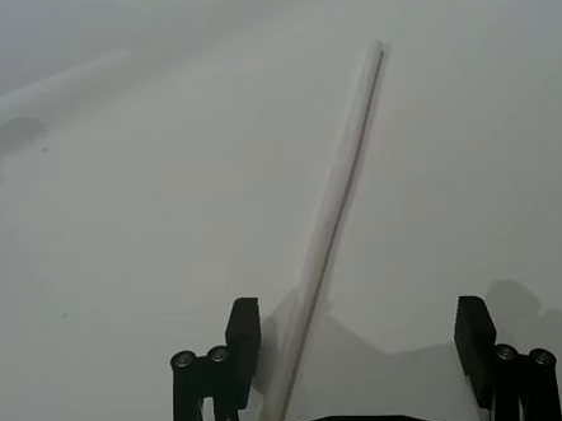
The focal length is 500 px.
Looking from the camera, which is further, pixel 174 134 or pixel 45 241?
pixel 174 134

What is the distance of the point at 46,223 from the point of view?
0.718 ft

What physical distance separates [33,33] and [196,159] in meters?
0.137

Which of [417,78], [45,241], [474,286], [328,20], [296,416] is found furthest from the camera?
[328,20]

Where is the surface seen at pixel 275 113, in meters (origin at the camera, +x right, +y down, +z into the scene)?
(-0.002, -0.048, 0.248)

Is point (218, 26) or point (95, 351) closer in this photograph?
point (95, 351)

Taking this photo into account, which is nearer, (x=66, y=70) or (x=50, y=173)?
(x=50, y=173)

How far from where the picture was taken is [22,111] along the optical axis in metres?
0.256

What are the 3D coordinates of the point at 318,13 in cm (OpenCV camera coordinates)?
(2.2, -11.5, 28.9)

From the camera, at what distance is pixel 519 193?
8.41 inches

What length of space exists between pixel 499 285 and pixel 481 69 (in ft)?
0.418

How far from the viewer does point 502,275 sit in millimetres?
193

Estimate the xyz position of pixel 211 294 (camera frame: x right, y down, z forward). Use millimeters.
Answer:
(-26, 32, 196)

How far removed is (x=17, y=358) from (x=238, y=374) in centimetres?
9.0

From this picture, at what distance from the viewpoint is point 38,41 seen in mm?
286

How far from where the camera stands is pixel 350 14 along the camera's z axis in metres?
0.287

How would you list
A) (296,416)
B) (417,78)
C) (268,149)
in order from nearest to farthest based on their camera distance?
(296,416) < (268,149) < (417,78)

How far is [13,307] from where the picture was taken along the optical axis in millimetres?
198

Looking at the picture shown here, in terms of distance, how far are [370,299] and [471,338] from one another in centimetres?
4.6

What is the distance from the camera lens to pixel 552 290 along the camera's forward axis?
0.616 ft

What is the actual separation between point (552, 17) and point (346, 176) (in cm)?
17.2

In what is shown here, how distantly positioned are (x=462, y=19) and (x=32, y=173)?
241mm

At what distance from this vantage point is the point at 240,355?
152mm
